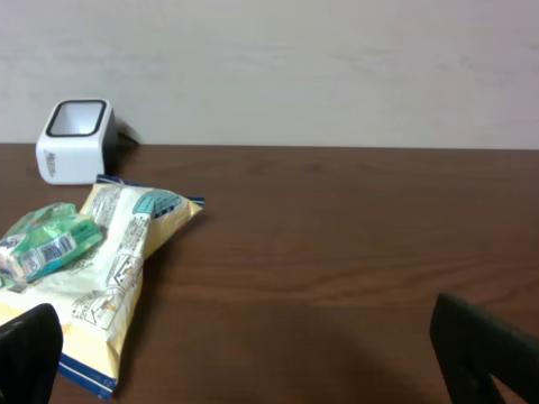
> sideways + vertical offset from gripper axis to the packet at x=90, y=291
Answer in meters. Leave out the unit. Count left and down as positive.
[0.111, 0.102]
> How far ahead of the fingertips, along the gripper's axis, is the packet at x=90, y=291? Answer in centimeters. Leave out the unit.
14.5
